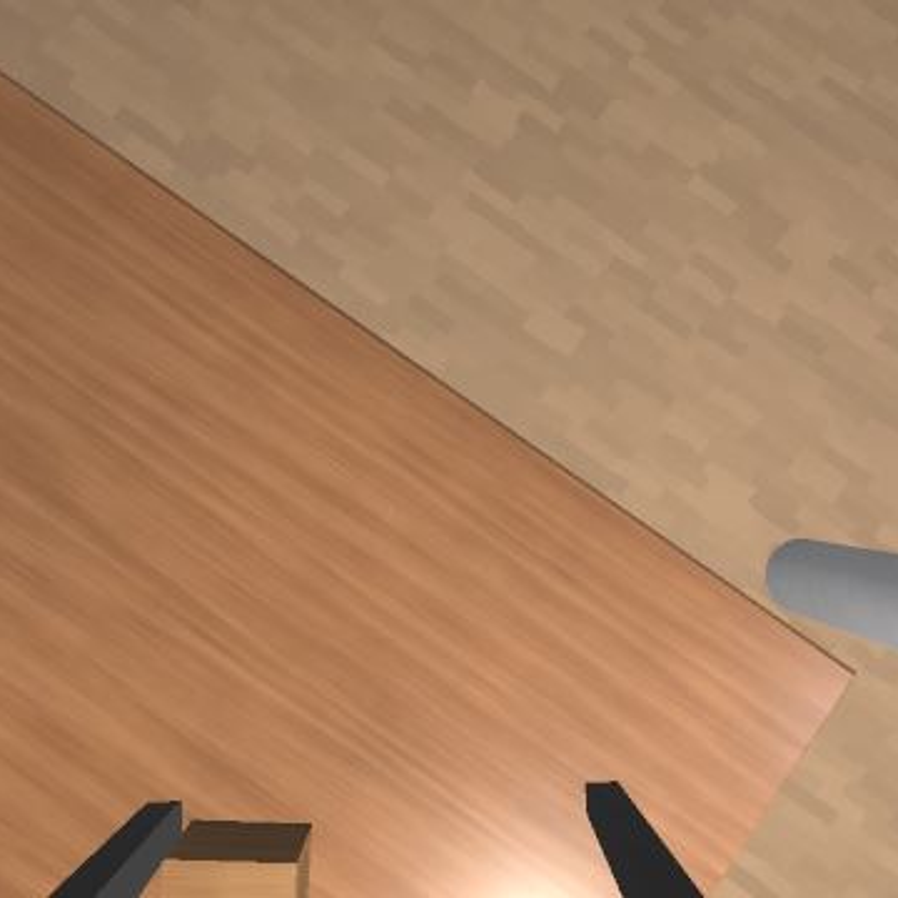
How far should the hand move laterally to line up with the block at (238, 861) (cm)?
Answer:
6.5 centimetres left.
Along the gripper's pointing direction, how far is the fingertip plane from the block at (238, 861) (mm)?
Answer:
About 163 millimetres, forward only.
